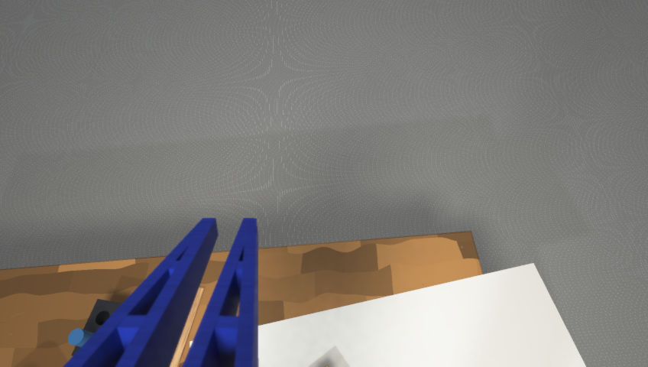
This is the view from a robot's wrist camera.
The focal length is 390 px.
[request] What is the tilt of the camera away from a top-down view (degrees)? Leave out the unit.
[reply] 31
